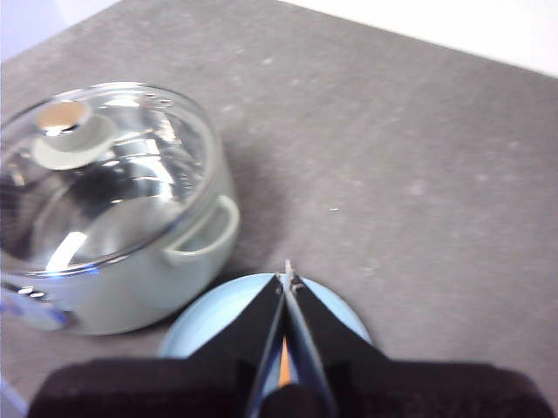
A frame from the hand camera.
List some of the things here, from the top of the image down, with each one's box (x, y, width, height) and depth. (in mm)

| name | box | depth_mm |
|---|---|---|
| glass pot lid | [0, 83, 221, 192] | 462 |
| gray pot | [0, 83, 240, 251] | 482 |
| light blue plate | [158, 273, 214, 85] | 400 |

